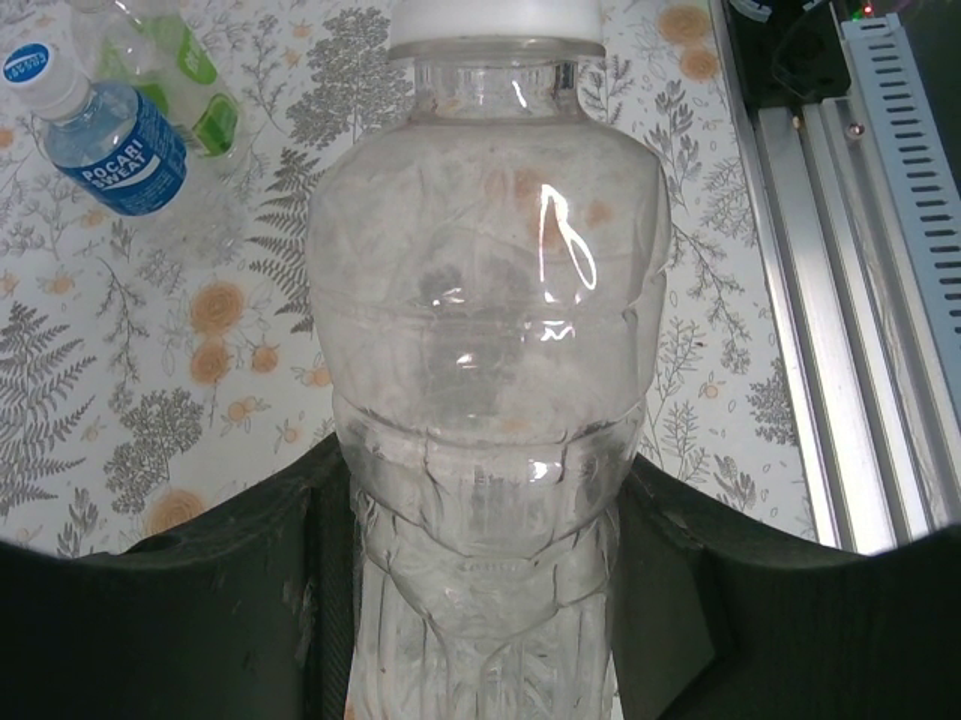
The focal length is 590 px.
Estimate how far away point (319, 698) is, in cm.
9.9
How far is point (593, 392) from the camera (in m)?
0.082
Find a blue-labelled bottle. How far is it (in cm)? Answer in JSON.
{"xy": [108, 138], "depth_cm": 31.6}
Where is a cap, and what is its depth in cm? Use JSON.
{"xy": [529, 23], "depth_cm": 7.3}
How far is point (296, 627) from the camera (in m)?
0.088
